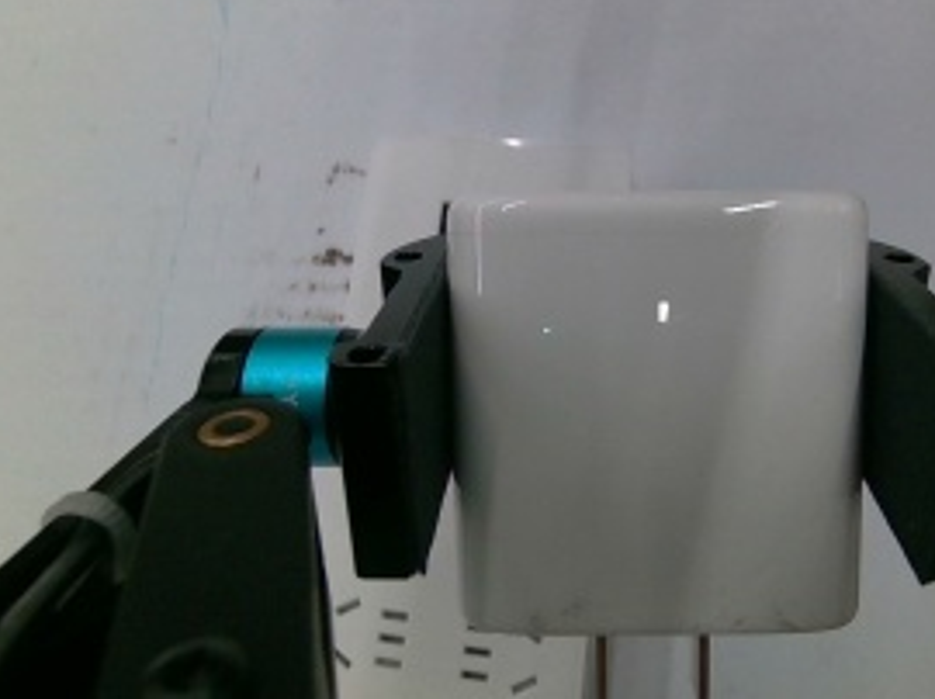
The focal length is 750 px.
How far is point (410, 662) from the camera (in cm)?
21.2
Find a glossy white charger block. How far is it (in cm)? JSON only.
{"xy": [656, 309], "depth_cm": 7.4}
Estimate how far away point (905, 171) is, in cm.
25.8
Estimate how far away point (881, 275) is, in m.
0.076
